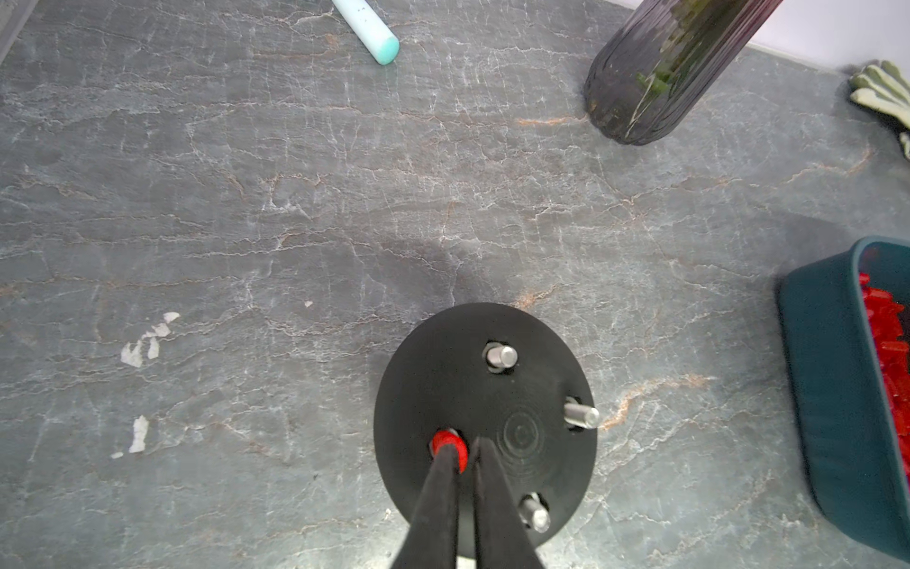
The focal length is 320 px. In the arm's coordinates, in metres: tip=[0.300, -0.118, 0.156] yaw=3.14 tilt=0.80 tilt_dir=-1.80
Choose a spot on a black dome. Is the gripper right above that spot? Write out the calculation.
Black dome: pixel (517, 395)
Where the gripper would land: (414, 418)
Gap right in the image ≈ 0.030 m
Gap up in the image ≈ 0.017 m
Image right, in the arm's axes = (cos(yaw), sin(yaw)) = (cos(3.14), sin(3.14)) = (-1.000, 0.002)
Image up, in the arm's axes = (-sin(yaw), cos(yaw)) = (-0.002, -1.000)
Move = gap right × image right + gap up × image up = 0.030 × (-1.000, 0.002) + 0.017 × (-0.002, -1.000) = (-0.030, -0.017) m
Target = tip + move = (0.300, -0.118) + (-0.030, -0.017) = (0.270, -0.135) m
Length of the move = √((-0.030)² + (-0.017)²) = 0.034 m
Lined up (within 0.02 m)? 0.034 ≥ 0.02, so no
